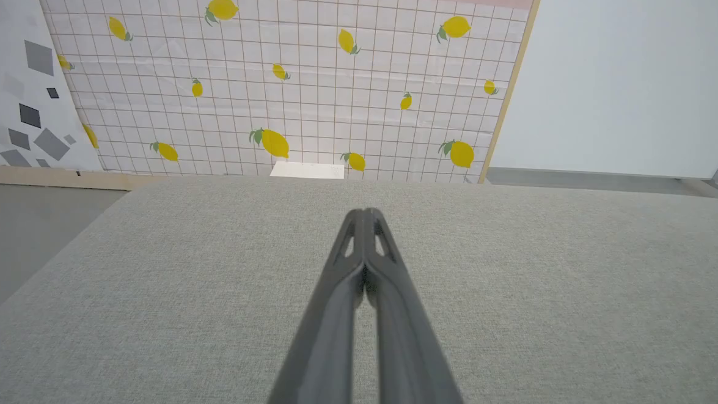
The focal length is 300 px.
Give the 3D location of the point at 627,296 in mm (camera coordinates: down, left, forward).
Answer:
(87, -248, 275)

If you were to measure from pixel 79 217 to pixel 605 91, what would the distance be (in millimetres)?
1650

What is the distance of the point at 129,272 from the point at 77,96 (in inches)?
32.25

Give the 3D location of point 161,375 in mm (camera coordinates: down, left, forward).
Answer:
(115, 131, 193)

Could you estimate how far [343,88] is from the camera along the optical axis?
77.8 cm

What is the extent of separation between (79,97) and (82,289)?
0.812m

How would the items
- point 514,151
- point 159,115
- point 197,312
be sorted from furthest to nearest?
point 514,151 → point 159,115 → point 197,312

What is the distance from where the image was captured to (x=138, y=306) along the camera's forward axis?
0.768 ft

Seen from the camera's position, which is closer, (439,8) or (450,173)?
(439,8)

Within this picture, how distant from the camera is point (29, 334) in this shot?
208 mm

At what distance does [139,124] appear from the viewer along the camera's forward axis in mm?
813

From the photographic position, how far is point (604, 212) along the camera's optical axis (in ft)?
1.338

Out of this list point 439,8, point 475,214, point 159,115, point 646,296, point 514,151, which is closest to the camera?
point 646,296

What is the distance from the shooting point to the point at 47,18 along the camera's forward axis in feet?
2.146

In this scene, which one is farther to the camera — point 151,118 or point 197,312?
point 151,118

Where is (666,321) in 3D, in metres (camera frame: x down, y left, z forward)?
(0.103, -0.265, 0.252)

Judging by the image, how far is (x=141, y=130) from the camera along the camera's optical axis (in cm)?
82.1

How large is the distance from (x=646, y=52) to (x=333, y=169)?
1.027m

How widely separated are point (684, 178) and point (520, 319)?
4.891ft

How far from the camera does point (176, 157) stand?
871 millimetres

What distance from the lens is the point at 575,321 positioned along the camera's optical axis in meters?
0.245

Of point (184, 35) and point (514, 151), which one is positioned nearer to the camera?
point (184, 35)

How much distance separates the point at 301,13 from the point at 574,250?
707 mm
